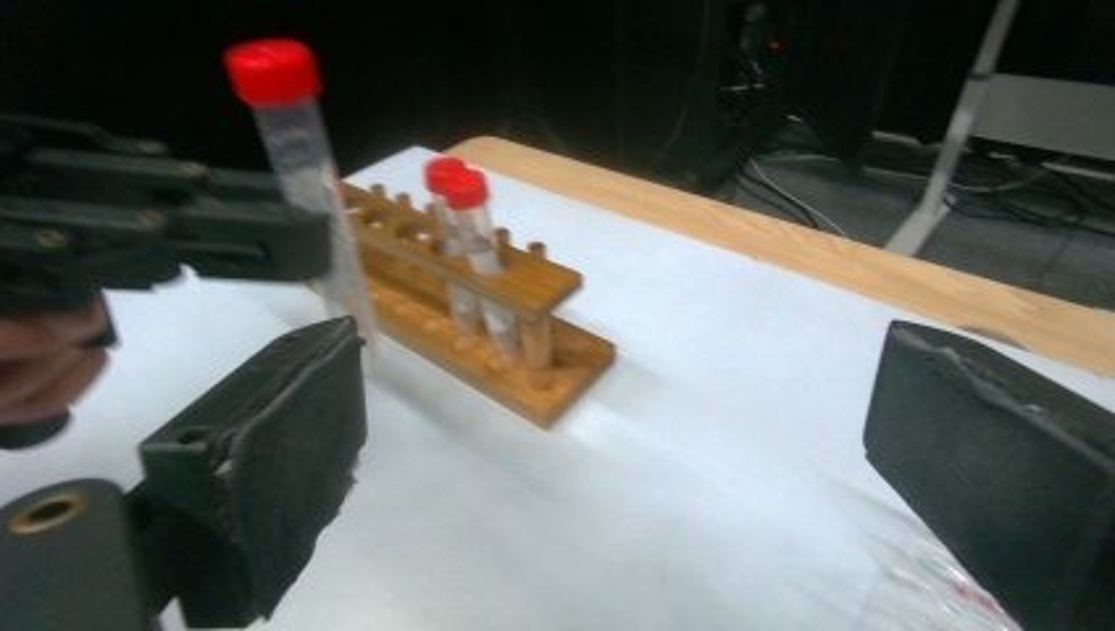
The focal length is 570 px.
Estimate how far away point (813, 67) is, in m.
1.799
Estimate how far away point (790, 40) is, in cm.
186.7
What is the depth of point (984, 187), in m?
1.616
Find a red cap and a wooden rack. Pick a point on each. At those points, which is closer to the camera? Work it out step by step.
Red cap: at (272, 67), depth ≈ 15.0 cm
Wooden rack: at (535, 382), depth ≈ 31.5 cm
Compare the depths: 15.0 < 31.5
Closer: red cap
